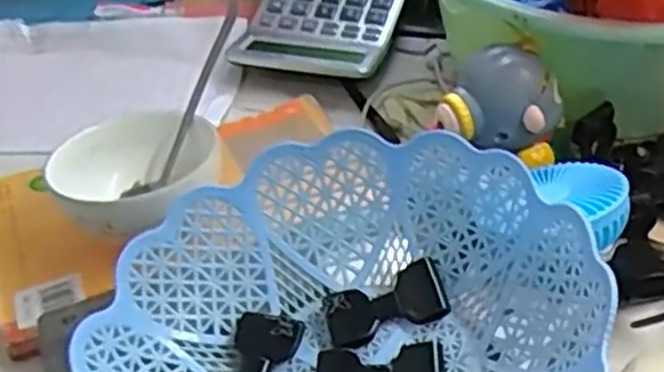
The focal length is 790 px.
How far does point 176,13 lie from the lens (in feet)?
2.673

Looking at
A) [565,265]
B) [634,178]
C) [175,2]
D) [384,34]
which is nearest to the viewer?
[565,265]

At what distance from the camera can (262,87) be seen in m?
0.706

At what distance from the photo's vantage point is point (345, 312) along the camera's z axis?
0.426 m

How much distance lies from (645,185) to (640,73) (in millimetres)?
92

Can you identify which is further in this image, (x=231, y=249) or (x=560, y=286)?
(x=231, y=249)

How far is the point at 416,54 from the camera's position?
74.9 cm

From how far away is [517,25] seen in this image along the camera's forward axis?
50.3 cm

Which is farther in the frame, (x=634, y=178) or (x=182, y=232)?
(x=634, y=178)

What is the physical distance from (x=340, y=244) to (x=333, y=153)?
2.08 inches

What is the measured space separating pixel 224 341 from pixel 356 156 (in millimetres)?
125

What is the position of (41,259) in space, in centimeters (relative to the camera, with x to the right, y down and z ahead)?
(-19.1, 4.9, 53.9)

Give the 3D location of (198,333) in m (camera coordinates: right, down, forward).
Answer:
(-0.071, 0.080, 0.428)

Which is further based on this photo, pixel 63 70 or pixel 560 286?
pixel 63 70

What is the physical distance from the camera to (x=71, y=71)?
29.61 inches

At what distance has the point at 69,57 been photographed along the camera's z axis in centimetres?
76.1

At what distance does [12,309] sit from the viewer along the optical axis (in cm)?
48.7

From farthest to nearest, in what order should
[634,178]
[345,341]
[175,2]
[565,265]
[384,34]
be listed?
1. [175,2]
2. [384,34]
3. [634,178]
4. [345,341]
5. [565,265]

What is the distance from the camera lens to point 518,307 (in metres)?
0.394

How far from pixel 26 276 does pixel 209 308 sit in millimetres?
153

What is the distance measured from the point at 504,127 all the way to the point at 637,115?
5.34 inches

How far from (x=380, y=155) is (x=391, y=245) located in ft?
0.169

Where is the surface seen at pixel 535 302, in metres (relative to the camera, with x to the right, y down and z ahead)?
(0.102, 0.059, 0.386)
